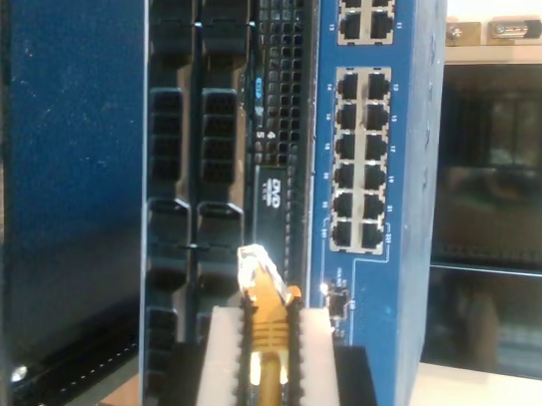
in the picture how much farther away the point at (8, 78) is than the point at (271, 69)
A: 66 millimetres
B: 104 millimetres
C: 164 millimetres
D: 259 millimetres
A
What's the camera depth reading for the blue switch located at (374, 151)?
A: 640 millimetres
B: 284 millimetres
C: 426 millimetres
B
Estimate depth: the point at (379, 338).
A: 200 millimetres
B: 293 millimetres
B
Does the point at (93, 356) or the point at (188, 228) sit farther from the camera?
A: the point at (93, 356)
B: the point at (188, 228)
A
How far from the camera would you say the point at (153, 19) is?
A: 1593 millimetres
B: 911 millimetres
C: 298 millimetres
D: 521 millimetres
C
What's the camera's distance to the point at (16, 253)?
A: 436 millimetres
B: 199 millimetres
A
What's the straight distance from the blue switch located at (374, 151) over to the point at (93, 356)?
A: 336 millimetres
B: 1518 millimetres
C: 714 millimetres
D: 158 millimetres
A
